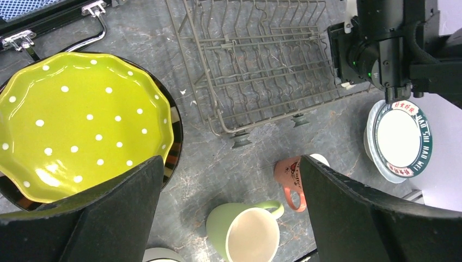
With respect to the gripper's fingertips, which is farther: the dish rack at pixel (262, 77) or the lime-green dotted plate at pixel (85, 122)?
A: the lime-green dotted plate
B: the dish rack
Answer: B: the dish rack
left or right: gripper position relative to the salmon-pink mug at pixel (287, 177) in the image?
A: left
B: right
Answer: A: left
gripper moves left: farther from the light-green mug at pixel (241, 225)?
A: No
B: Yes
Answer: B: Yes
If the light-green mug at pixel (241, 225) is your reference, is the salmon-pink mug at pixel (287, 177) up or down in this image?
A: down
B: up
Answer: B: up
